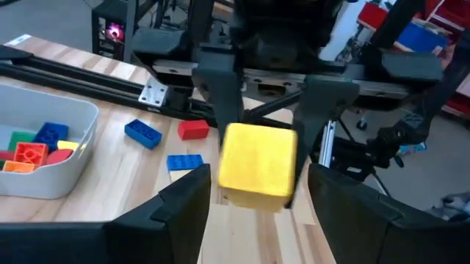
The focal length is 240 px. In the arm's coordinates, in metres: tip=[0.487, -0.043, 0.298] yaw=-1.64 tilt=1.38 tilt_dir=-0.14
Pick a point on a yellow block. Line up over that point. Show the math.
Yellow block: pixel (257, 168)
Spot straight below the gripper: (259, 175)
Error right in the picture ≈ -0.005 m
Error up in the picture ≈ -0.006 m, after correcting for the viewing angle (in raw pixels, the point is above the landing spot)
Picture right, in the arm's axes = (cos(yaw), sin(yaw)) = (cos(-1.64), sin(-1.64)) = (-0.069, -0.998)
Picture up, in the arm's axes = (-sin(yaw), cos(yaw)) = (0.998, -0.069)
Move = error right * picture right + error up * picture up = -0.005 * (-0.069, -0.998) + (-0.006) * (0.998, -0.069) = (-0.006, 0.005) m
New position = tip + move = (0.487, -0.043) + (-0.006, 0.005) = (0.481, -0.038) m
Length of the move = sqrt((-0.006)^2 + 0.005^2) = 0.008 m
Already lined up (within 0.02 m)? 0.008 < 0.02, so yes
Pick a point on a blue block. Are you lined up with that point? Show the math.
Blue block: pixel (137, 130)
Spot straight below the gripper: (259, 175)
Error right in the picture ≈ -0.142 m
Error up in the picture ≈ 0.316 m
Picture right, in the arm's axes = (cos(yaw), sin(yaw)) = (cos(-1.64), sin(-1.64)) = (-0.069, -0.998)
Picture up, in the arm's axes = (-sin(yaw), cos(yaw)) = (0.998, -0.069)
Move = error right * picture right + error up * picture up = -0.142 * (-0.069, -0.998) + 0.316 * (0.998, -0.069) = (0.325, 0.120) m
New position = tip + move = (0.487, -0.043) + (0.325, 0.120) = (0.812, 0.077) m
Length of the move = sqrt(0.325^2 + 0.120^2) = 0.346 m
Lined up (within 0.02 m)? 0.346 >= 0.02, so no
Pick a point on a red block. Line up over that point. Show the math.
Red block: pixel (193, 129)
Spot straight below the gripper: (259, 175)
Error right in the picture ≈ -0.040 m
Error up in the picture ≈ 0.356 m
Picture right, in the arm's axes = (cos(yaw), sin(yaw)) = (cos(-1.64), sin(-1.64)) = (-0.069, -0.998)
Picture up, in the arm's axes = (-sin(yaw), cos(yaw)) = (0.998, -0.069)
Move = error right * picture right + error up * picture up = -0.040 * (-0.069, -0.998) + 0.356 * (0.998, -0.069) = (0.358, 0.015) m
New position = tip + move = (0.487, -0.043) + (0.358, 0.015) = (0.845, -0.028) m
Length of the move = sqrt(0.358^2 + 0.015^2) = 0.358 m
Already lined up (within 0.02 m)? 0.358 >= 0.02, so no
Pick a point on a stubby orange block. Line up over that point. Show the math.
Stubby orange block: pixel (26, 166)
Spot straight below the gripper: (259, 175)
Error right in the picture ≈ -0.239 m
Error up in the picture ≈ 0.167 m
Picture right, in the arm's axes = (cos(yaw), sin(yaw)) = (cos(-1.64), sin(-1.64)) = (-0.069, -0.998)
Picture up, in the arm's axes = (-sin(yaw), cos(yaw)) = (0.998, -0.069)
Move = error right * picture right + error up * picture up = -0.239 * (-0.069, -0.998) + 0.167 * (0.998, -0.069) = (0.183, 0.227) m
New position = tip + move = (0.487, -0.043) + (0.183, 0.227) = (0.670, 0.184) m
Length of the move = sqrt(0.183^2 + 0.227^2) = 0.292 m
Already lined up (within 0.02 m)? 0.292 >= 0.02, so no
